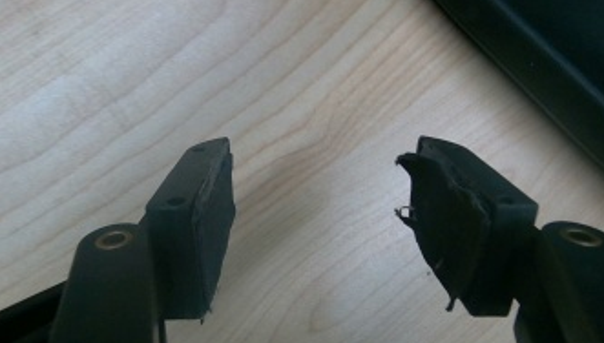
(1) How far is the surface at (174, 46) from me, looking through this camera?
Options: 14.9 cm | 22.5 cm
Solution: 14.9 cm
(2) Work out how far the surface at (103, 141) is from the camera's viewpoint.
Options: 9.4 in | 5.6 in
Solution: 5.6 in
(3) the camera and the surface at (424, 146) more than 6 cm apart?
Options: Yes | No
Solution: Yes
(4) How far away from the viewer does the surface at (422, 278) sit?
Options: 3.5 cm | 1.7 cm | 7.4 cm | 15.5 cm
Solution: 15.5 cm
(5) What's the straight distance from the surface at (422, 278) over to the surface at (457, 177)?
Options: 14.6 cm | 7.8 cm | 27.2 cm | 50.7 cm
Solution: 7.8 cm
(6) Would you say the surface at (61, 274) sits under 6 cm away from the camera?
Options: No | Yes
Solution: No
